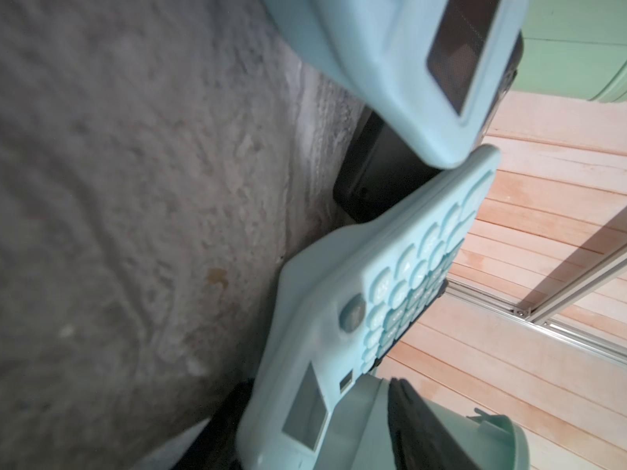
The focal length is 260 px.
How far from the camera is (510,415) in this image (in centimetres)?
62.8

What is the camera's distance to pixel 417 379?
2.296ft

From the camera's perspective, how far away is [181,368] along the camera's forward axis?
0.206 ft

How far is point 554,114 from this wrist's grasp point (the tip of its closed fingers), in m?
0.511

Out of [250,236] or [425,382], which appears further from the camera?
[425,382]

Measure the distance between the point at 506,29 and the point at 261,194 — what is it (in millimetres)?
78

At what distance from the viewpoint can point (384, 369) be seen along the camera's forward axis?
2.380ft

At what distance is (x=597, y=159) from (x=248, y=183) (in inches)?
22.78

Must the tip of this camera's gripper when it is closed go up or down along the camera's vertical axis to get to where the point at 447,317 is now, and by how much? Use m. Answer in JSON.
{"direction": "down", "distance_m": 0.178}

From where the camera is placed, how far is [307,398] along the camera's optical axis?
0.073m

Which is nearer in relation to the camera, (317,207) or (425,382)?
(317,207)

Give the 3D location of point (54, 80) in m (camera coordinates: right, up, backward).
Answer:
(-0.029, 0.016, -0.031)

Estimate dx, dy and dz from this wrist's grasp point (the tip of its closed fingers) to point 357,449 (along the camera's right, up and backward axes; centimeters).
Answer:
(2.9, -9.5, -9.5)

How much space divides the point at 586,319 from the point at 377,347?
33.51 inches

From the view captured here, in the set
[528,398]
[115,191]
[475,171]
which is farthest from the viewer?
[528,398]

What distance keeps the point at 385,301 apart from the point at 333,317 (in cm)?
2.8

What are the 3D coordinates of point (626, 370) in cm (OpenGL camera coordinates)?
(79.0, -32.0, -63.1)

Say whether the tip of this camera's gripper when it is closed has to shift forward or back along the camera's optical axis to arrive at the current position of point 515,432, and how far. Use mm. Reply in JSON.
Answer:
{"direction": "forward", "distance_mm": 81}

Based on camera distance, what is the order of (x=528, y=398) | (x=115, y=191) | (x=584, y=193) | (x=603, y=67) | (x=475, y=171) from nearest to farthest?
1. (x=115, y=191)
2. (x=475, y=171)
3. (x=603, y=67)
4. (x=584, y=193)
5. (x=528, y=398)

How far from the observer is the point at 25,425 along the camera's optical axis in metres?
0.038

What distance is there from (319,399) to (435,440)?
0.110 ft

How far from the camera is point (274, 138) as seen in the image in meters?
0.067

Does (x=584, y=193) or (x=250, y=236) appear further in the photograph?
(x=584, y=193)

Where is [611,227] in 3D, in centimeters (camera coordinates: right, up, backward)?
(54.3, 1.3, -46.1)

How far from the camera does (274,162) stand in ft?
0.230

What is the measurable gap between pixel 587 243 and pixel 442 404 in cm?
47.5

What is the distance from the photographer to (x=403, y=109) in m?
0.053
